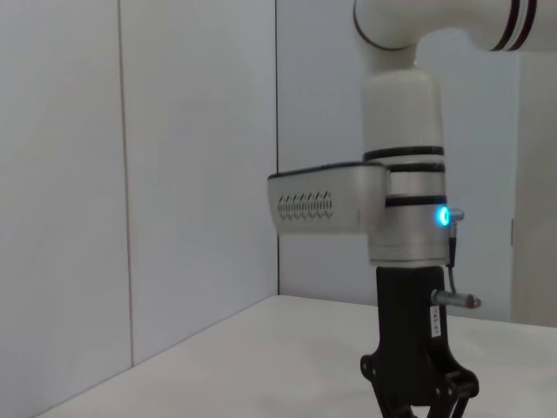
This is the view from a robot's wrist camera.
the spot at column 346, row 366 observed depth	0.64 meters.
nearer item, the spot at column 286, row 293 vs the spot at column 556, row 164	The spot at column 286, row 293.
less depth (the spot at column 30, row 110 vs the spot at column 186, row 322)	The spot at column 30, row 110.
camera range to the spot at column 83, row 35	0.55 meters.
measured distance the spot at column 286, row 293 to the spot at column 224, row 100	0.38 meters.
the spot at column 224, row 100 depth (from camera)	0.78 meters.
